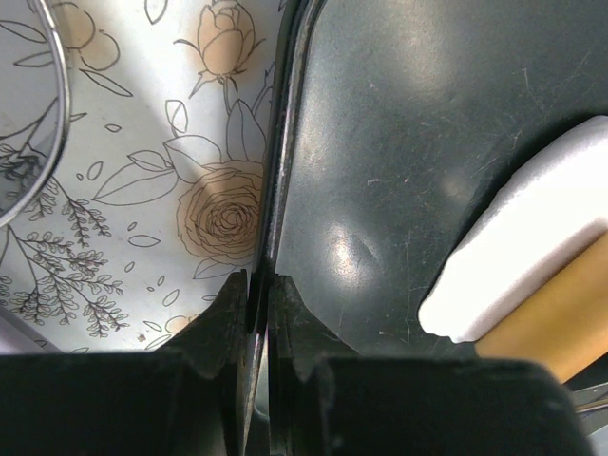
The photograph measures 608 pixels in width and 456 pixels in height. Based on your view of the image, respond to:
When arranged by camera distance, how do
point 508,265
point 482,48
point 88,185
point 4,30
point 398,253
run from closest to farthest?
point 4,30 → point 88,185 → point 482,48 → point 398,253 → point 508,265

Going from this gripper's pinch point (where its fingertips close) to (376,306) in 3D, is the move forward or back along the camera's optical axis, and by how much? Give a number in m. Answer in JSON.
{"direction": "forward", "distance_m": 0.045}

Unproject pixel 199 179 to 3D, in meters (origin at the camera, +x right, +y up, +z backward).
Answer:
(-0.034, 0.016, -0.128)

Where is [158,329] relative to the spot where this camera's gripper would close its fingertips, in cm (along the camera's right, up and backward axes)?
(-4.2, -1.9, -0.6)

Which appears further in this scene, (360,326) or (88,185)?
(360,326)

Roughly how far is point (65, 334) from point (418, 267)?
5.81 inches

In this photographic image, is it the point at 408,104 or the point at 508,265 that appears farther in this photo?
the point at 508,265

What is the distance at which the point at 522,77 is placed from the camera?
15.3 cm

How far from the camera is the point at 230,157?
0.128 metres

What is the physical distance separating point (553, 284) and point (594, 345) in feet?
0.104

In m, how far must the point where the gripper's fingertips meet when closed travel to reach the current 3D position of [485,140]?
0.101

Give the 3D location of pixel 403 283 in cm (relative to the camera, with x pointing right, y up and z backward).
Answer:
(4.5, -2.6, -19.1)

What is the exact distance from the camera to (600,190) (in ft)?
0.619

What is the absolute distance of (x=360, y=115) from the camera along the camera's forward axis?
13.7 cm

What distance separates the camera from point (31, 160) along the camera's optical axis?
0.105 m

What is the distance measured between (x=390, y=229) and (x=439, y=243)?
29 mm

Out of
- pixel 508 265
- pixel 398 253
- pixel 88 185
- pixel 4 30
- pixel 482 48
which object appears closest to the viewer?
pixel 4 30

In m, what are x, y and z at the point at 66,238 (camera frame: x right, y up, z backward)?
(-0.074, -0.003, -0.121)

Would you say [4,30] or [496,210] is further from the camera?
[496,210]

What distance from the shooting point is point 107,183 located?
11.7 centimetres

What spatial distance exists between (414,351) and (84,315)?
167mm

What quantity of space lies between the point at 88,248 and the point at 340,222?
0.294ft

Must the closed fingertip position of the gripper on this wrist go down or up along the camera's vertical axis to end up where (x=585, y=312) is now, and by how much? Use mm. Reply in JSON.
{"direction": "down", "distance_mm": 19}

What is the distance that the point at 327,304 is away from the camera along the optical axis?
18.0cm

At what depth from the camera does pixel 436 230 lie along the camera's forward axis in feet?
0.589

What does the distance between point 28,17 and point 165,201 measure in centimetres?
5.9

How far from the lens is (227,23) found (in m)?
0.107
